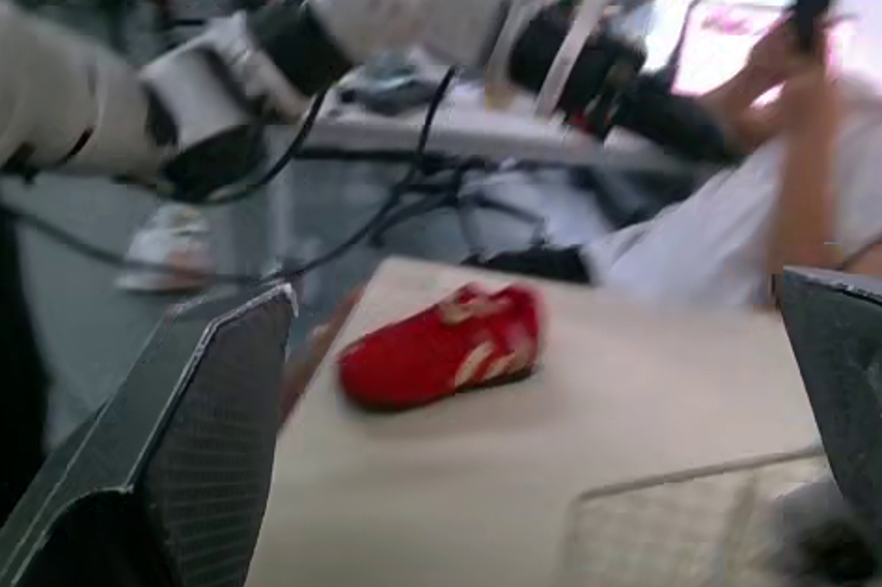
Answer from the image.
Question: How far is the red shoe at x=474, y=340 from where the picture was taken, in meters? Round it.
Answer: 0.52

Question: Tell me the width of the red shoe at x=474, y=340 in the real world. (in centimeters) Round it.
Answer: 7

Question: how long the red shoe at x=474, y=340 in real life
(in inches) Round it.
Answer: 6

